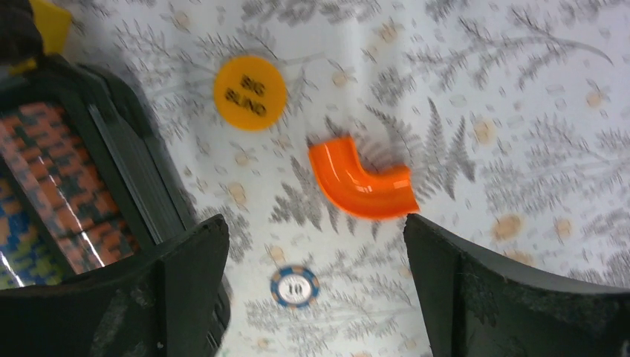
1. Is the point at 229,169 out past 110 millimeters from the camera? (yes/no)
Yes
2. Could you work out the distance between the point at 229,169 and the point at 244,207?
In the real scene, the point at 229,169 and the point at 244,207 are separated by 31 millimeters, point to point.
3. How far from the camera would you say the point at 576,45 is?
The range from the camera to the point at 576,45 is 210 millimeters.
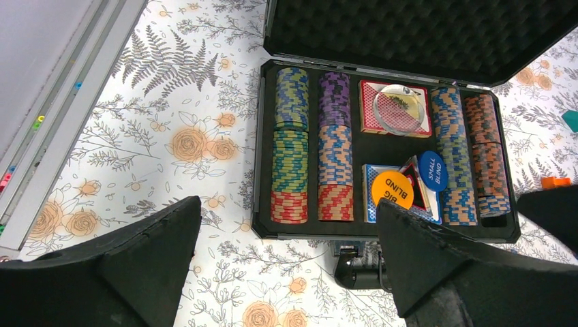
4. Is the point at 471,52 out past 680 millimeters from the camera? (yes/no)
No
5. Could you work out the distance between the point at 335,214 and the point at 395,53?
In the real scene, the point at 335,214 and the point at 395,53 are separated by 222 millimeters, point to point.
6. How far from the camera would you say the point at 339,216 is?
The range from the camera to the point at 339,216 is 301 millimeters.
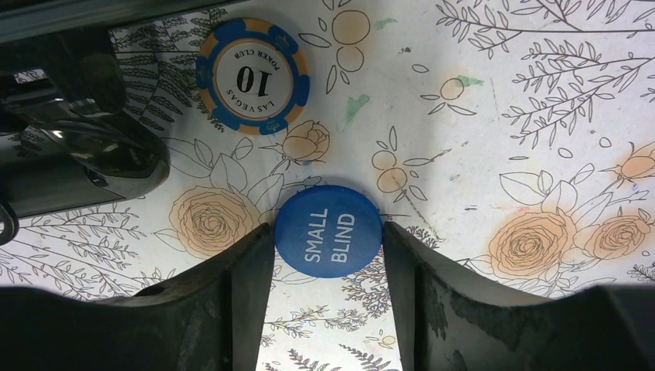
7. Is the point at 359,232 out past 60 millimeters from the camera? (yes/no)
Yes
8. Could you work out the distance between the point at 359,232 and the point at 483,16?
In the real scene, the point at 359,232 and the point at 483,16 are separated by 93 millimeters, point to point.
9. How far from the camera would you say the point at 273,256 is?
The range from the camera to the point at 273,256 is 141 millimeters.
